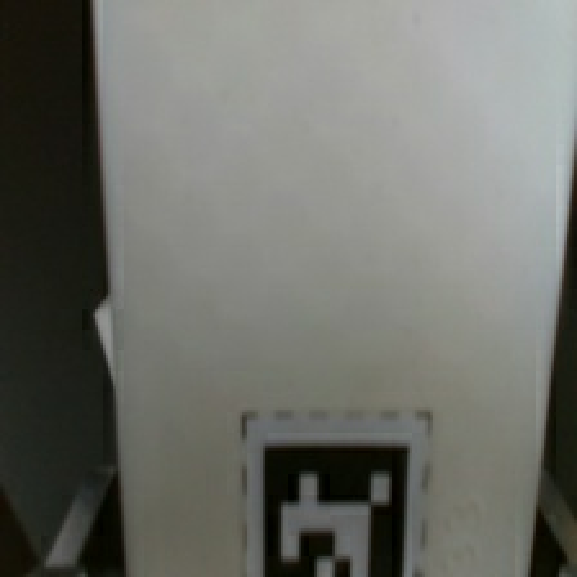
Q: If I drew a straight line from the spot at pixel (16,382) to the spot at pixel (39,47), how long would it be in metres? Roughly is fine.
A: 0.12
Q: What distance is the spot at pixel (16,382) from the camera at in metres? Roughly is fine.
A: 0.27
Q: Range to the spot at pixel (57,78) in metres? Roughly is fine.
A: 0.24
